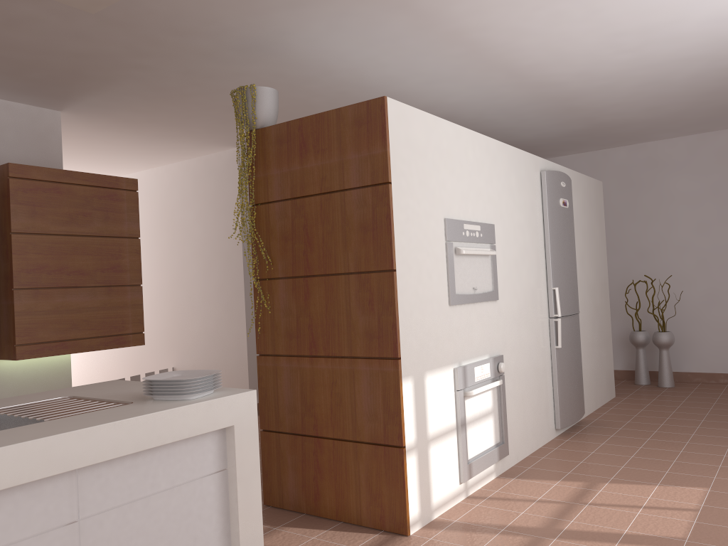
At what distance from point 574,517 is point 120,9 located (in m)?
3.20

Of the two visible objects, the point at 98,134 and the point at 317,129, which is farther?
the point at 98,134

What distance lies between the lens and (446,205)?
332 cm

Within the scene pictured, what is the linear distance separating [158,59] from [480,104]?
243 centimetres

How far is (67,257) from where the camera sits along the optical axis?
4.10 meters

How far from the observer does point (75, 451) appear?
163 cm

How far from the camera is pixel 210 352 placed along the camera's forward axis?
241 inches

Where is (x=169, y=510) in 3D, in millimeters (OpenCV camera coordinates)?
(-585, 715, 1896)

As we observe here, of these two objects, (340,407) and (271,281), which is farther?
(271,281)

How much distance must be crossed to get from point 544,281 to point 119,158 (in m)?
4.16

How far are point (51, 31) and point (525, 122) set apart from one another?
379 cm

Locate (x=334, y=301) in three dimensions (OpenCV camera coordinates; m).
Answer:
(-0.14, 0.14, 3.06)

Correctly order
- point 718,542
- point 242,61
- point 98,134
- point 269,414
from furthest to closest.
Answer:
point 98,134 > point 242,61 > point 269,414 > point 718,542

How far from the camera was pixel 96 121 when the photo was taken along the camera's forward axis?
4.81 meters

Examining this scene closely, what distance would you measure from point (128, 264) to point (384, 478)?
8.38 ft

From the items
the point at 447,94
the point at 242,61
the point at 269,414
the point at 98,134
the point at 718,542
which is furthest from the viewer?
the point at 98,134

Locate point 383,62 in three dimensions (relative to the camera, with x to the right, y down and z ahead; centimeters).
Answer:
(12, -129, 386)

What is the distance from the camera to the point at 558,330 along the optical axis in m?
4.45

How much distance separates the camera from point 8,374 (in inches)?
162

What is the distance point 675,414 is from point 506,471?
204 cm

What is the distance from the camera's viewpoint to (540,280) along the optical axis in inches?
173

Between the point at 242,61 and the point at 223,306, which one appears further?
the point at 223,306

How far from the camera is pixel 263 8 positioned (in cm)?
304
